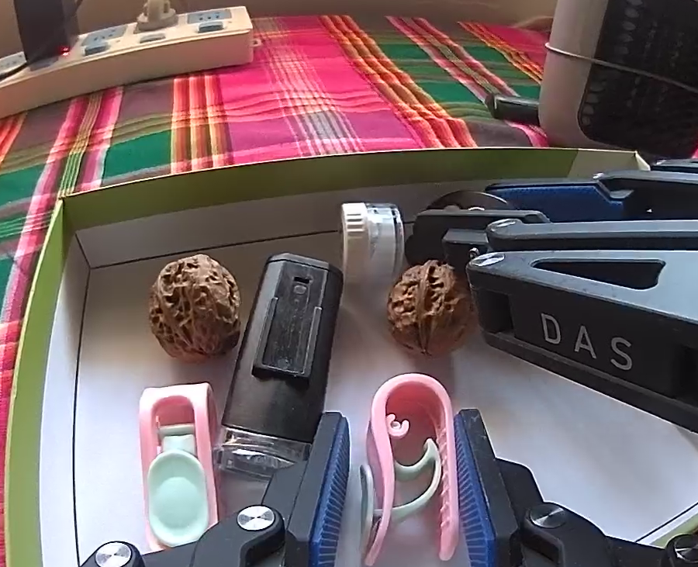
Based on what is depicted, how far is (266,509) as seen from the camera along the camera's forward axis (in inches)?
3.21

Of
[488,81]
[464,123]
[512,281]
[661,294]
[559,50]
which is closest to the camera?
[661,294]

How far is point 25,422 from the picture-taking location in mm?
95

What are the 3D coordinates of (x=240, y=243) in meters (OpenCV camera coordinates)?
(-0.040, -0.015, 0.172)

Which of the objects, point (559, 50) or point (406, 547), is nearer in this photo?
point (406, 547)

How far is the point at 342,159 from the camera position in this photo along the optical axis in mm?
160

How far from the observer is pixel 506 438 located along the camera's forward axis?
131mm

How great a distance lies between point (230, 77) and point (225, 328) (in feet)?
0.709

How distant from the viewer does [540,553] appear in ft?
0.220

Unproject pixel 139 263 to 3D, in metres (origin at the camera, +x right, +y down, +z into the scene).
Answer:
(-0.078, -0.008, 0.166)

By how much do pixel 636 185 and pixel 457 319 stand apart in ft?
0.234

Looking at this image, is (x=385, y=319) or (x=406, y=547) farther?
(x=385, y=319)

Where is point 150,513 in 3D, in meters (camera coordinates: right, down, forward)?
(-0.045, 0.049, 0.090)

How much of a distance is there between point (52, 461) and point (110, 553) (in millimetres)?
52

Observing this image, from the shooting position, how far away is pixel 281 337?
126 millimetres

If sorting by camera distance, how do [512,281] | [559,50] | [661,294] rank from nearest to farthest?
[661,294]
[512,281]
[559,50]

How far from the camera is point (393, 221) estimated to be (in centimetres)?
15.2

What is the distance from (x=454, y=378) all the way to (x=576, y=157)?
0.112 m

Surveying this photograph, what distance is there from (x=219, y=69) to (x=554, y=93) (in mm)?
217

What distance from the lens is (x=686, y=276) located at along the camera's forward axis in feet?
0.190

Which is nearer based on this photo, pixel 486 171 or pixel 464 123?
pixel 486 171

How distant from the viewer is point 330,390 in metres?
0.139

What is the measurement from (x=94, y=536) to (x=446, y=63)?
358 millimetres
